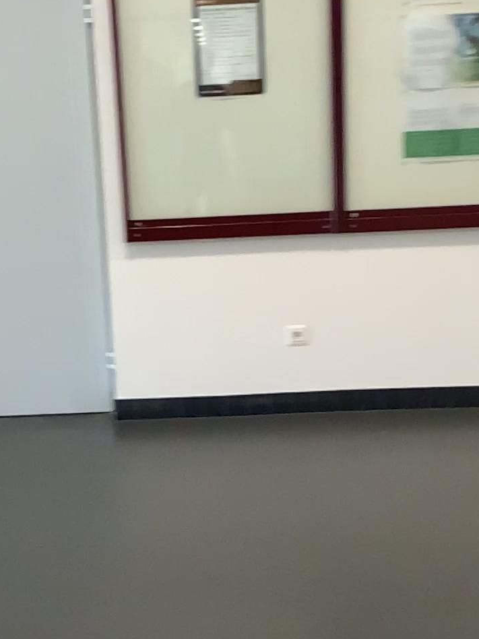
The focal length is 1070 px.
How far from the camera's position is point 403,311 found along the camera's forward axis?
4.66m

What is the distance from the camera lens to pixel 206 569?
3227 mm

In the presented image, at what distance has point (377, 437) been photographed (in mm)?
4379

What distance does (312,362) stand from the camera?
471 cm

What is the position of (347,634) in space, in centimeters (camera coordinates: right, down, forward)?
(28, 82, 281)

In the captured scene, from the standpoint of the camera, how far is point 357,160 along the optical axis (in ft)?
14.8

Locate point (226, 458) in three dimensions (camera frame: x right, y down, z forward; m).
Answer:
(-0.05, 0.54, 4.22)

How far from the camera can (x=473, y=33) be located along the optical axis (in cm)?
439

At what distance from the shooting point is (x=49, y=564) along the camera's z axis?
329cm

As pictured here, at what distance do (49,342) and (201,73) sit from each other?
136cm

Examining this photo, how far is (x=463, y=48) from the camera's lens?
4.40 metres

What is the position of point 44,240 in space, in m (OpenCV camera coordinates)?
(-0.85, -0.35, 4.67)

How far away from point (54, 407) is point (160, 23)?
68.9 inches

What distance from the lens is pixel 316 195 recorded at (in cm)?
454
